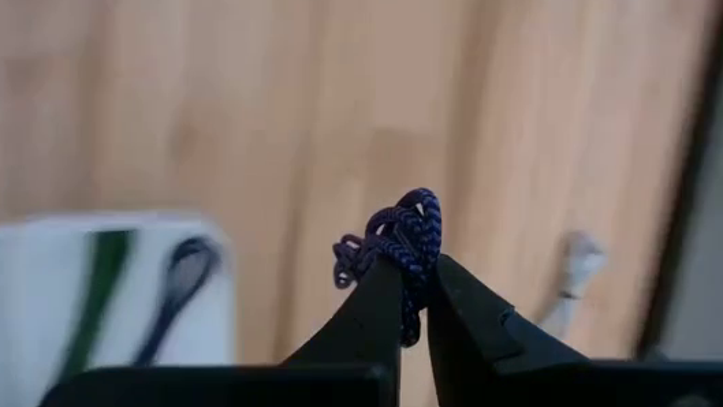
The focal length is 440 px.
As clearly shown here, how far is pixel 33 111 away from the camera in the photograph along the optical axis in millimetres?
268

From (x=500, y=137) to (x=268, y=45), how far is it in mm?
206

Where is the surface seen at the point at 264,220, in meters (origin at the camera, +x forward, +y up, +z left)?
(0.325, -0.012, 0.070)

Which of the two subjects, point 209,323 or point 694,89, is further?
point 694,89

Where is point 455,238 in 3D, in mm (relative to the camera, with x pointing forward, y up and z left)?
(382, -30, -82)

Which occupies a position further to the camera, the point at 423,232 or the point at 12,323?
the point at 12,323

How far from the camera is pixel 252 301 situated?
333 mm

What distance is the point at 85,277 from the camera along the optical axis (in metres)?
0.293

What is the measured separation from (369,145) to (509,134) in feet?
0.425

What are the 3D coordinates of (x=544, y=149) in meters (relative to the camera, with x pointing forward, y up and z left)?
(0.397, 0.049, -0.167)

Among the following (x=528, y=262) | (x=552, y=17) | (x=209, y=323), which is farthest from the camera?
(x=528, y=262)

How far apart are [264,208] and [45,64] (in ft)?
0.518

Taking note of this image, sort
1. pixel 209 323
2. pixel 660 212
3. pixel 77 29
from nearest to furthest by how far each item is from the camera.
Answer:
pixel 77 29, pixel 209 323, pixel 660 212

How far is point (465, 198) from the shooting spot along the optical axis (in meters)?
0.378

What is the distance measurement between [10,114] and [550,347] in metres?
0.319

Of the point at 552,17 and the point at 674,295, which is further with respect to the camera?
the point at 674,295

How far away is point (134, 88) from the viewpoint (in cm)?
28.3

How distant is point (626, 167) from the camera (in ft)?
1.425

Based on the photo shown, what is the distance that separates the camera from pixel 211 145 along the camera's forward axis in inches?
11.98

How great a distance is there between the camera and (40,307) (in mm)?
288

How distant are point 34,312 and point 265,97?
0.203 meters

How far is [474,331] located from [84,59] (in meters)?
0.297

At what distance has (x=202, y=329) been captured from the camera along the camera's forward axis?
0.324 metres
